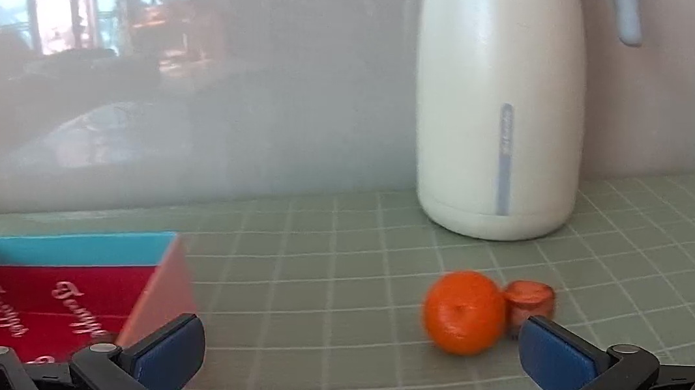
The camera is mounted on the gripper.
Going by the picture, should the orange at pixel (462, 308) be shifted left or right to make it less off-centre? left
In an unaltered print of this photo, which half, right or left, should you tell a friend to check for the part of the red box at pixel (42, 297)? left
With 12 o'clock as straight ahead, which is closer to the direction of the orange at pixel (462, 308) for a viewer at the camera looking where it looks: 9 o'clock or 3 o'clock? 3 o'clock
